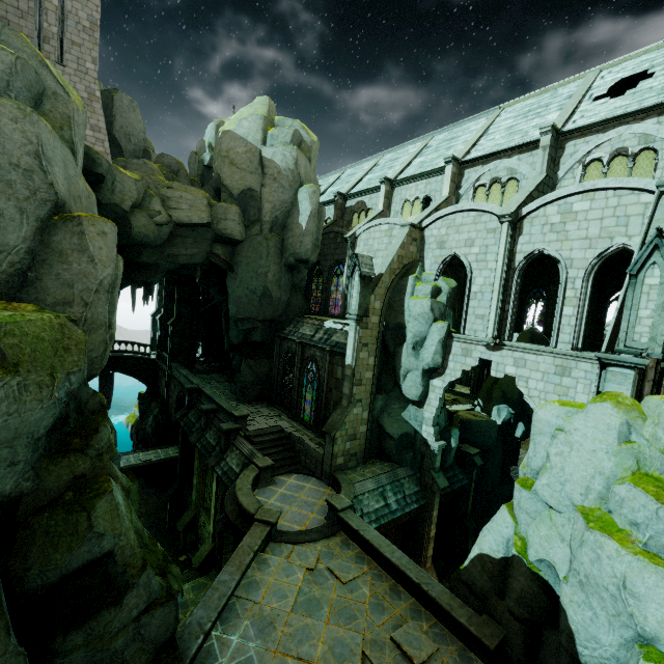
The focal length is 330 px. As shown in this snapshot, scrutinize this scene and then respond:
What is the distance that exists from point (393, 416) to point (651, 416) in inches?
507

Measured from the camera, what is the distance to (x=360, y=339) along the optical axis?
740 inches

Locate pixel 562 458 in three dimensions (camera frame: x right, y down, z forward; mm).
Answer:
(6828, 3729, 9820)

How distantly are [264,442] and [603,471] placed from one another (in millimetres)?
17098

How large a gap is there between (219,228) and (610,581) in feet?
81.0

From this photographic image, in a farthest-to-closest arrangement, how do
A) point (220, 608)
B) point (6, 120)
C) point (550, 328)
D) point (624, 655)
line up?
point (550, 328) > point (220, 608) > point (6, 120) > point (624, 655)

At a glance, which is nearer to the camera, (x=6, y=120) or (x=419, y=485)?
(x=6, y=120)

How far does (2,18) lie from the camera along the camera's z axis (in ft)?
55.2

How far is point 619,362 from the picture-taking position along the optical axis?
938 centimetres

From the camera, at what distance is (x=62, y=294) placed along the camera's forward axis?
1014cm

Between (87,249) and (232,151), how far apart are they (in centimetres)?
1817

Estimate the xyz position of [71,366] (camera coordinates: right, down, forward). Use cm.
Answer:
(-617, 82, 785)

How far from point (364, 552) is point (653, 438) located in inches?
431

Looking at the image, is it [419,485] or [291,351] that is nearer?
[419,485]

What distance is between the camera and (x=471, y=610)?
35.6ft

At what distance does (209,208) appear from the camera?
22.2m

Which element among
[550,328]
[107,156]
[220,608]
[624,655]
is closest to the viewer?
[624,655]

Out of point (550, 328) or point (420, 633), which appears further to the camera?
point (550, 328)

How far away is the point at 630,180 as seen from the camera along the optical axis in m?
13.1

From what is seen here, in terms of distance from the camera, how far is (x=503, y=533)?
36.6ft

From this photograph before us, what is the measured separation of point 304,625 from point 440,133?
34.0 metres

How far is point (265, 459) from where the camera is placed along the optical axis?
1873cm

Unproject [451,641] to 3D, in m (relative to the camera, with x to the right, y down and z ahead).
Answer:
(3.79, 9.79, 10.49)
